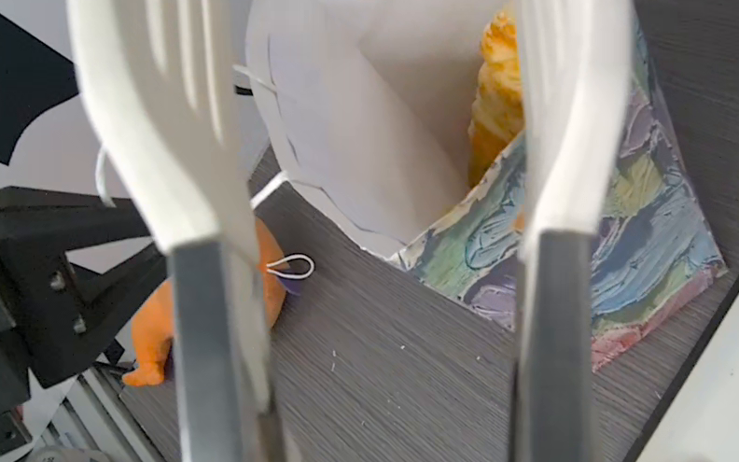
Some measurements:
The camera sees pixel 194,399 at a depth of 6.3 cm.
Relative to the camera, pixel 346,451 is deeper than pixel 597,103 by 44.3 cm.
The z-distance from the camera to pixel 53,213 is 25.6 cm.
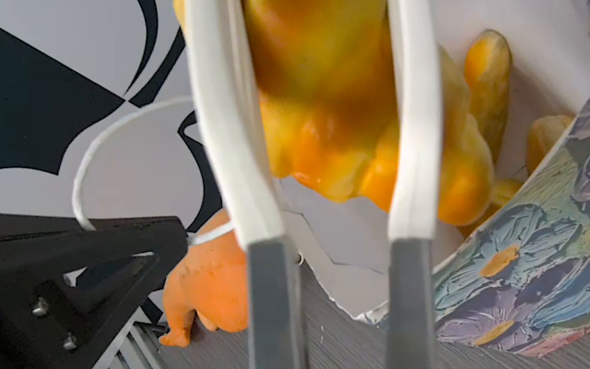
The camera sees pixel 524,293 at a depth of 22.0 cm.
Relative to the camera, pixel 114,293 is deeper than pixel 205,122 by 15.4 cm.
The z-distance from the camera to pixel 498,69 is 37.2 cm.
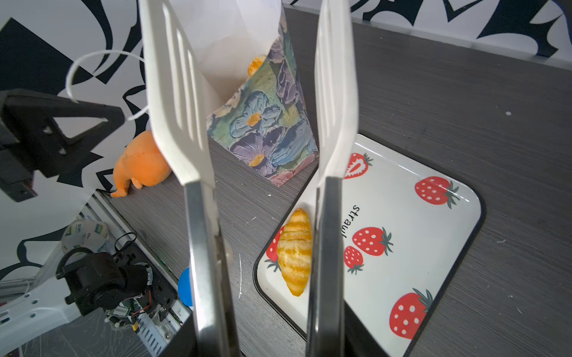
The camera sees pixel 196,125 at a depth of 8.4 cm.
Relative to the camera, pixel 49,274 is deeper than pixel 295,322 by 20.2 cm.
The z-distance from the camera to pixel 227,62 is 36.5 cm.
